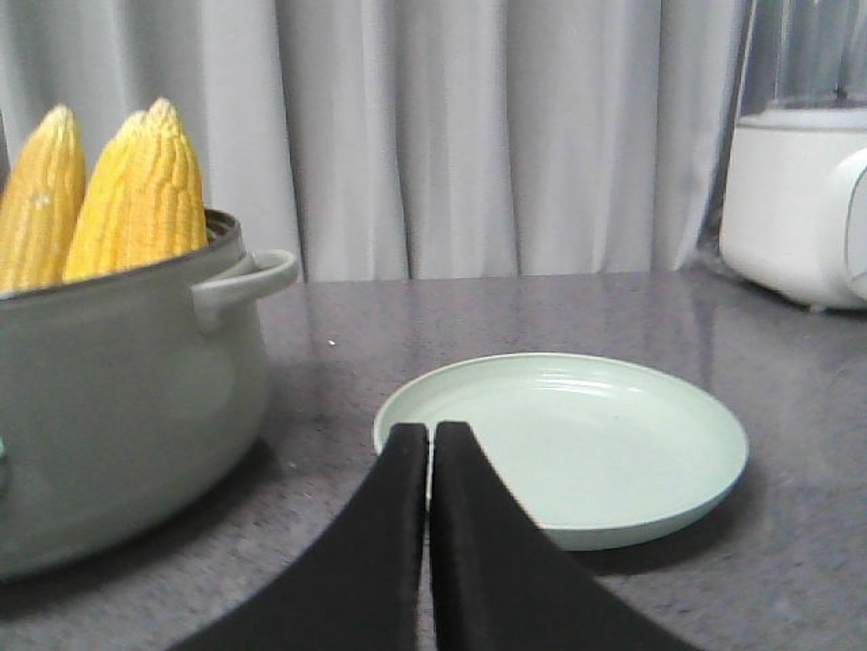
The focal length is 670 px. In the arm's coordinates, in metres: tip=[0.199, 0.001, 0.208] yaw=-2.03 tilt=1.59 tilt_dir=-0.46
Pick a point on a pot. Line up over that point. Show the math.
Pot: at (133, 372)
Spot straight below the gripper: below the image
Error right in the image ~ -0.134 m
Error up in the image ~ 0.170 m
Image right, in the arm's axes = (cos(yaw), sin(yaw)) = (cos(-2.03), sin(-2.03)) = (-0.443, -0.896)
Image up, in the arm's axes = (-sin(yaw), cos(yaw)) = (0.896, -0.443)
Move = error right * image right + error up * image up = -0.134 * (-0.443, -0.896) + 0.170 * (0.896, -0.443) = (0.212, 0.045) m
Target = tip + move = (0.199, 0.001) + (0.212, 0.045) = (0.411, 0.046) m
Distance to move = sqrt(0.212**2 + 0.045**2) = 0.217 m
Lined up before the move (within 0.02 m)? 0.217 >= 0.02, so no
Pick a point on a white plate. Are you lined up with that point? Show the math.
White plate: at (615, 453)
Spot straight below the gripper: below the image
Error right in the image ~ 0.098 m
Error up in the image ~ 0.225 m
Image right, in the arm's axes = (cos(yaw), sin(yaw)) = (cos(-2.03), sin(-2.03)) = (-0.443, -0.896)
Image up, in the arm's axes = (-sin(yaw), cos(yaw)) = (0.896, -0.443)
Move = error right * image right + error up * image up = 0.098 * (-0.443, -0.896) + 0.225 * (0.896, -0.443) = (0.158, -0.187) m
Target = tip + move = (0.199, 0.001) + (0.158, -0.187) = (0.357, -0.186) m
Distance to move = sqrt(0.158**2 + (-0.187)**2) = 0.245 m
Lined up (within 0.02 m)? 0.245 >= 0.02, so no
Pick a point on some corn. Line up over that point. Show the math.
Corn: at (44, 195)
Spot straight below the gripper: below the image
Error right in the image ~ -0.240 m
Error up in the image ~ 0.321 m
Image right, in the arm's axes = (cos(yaw), sin(yaw)) = (cos(-2.03), sin(-2.03)) = (-0.443, -0.896)
Image up, in the arm's axes = (-sin(yaw), cos(yaw)) = (0.896, -0.443)
Move = error right * image right + error up * image up = -0.240 * (-0.443, -0.896) + 0.321 * (0.896, -0.443) = (0.394, 0.073) m
Target = tip + move = (0.199, 0.001) + (0.394, 0.073) = (0.593, 0.074) m
Distance to move = sqrt(0.394**2 + 0.073**2) = 0.401 m
Lined up before the move (within 0.02 m)? 0.401 >= 0.02, so no
